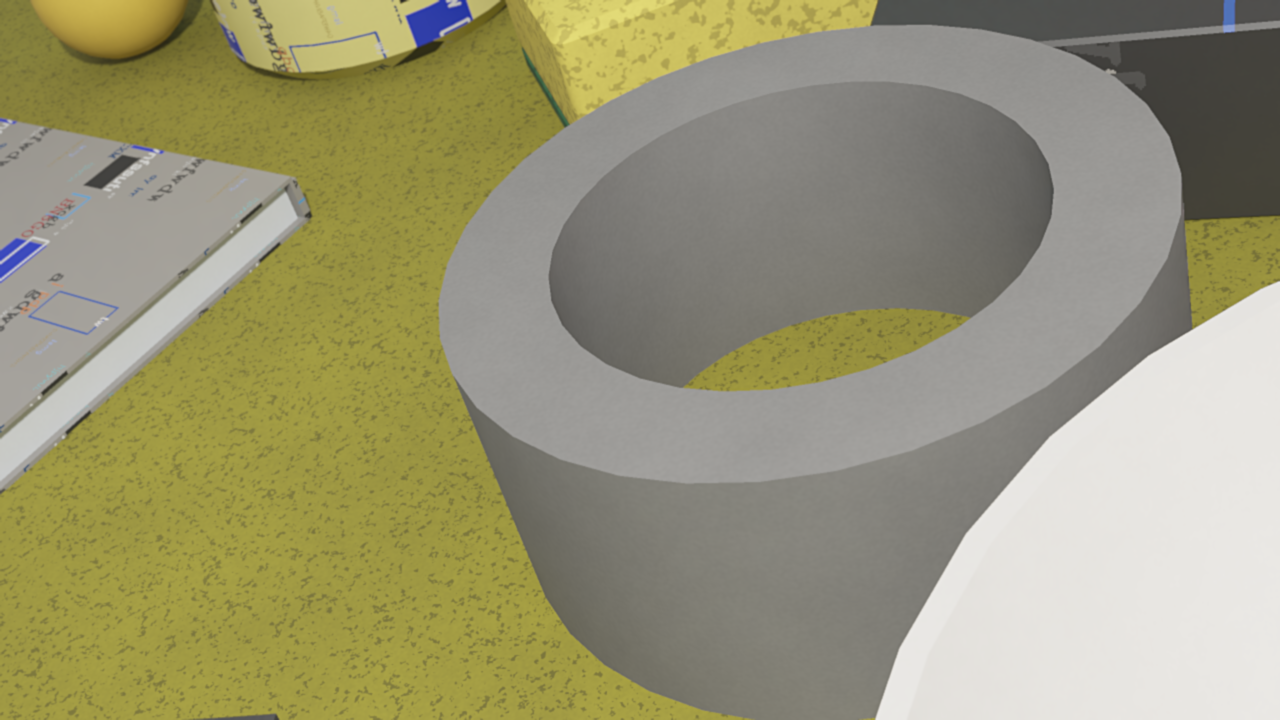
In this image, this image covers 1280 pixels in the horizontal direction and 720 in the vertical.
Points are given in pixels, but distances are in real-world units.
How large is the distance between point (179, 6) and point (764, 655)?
0.304 metres

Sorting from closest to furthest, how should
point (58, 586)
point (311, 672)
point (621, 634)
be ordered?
point (621, 634), point (311, 672), point (58, 586)

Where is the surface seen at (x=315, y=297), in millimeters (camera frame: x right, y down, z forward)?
(-68, -13, 369)

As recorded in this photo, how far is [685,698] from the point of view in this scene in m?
0.258

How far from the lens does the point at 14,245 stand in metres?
0.395

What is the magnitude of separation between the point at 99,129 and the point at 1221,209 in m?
0.285

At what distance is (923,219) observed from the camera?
11.87 inches

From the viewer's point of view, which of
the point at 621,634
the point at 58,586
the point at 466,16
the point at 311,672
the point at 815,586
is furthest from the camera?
the point at 466,16

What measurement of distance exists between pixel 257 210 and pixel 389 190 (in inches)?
1.20

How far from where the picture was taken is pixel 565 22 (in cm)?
35.6

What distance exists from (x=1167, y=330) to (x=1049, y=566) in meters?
0.062

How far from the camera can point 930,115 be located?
286 millimetres

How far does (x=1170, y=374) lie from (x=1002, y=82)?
0.295ft

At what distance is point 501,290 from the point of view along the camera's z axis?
0.879 ft

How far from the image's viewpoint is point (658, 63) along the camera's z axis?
36.2cm

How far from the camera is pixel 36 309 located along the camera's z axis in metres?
0.371

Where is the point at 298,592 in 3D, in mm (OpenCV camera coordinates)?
(-58, 40, 300)

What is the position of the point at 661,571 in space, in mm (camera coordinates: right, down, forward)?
(3, 29, 239)

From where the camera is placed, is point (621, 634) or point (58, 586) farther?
point (58, 586)

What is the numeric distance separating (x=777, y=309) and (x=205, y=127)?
0.189m

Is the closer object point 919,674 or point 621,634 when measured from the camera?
point 919,674

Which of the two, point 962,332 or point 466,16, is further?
point 466,16

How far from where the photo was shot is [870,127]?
293 mm
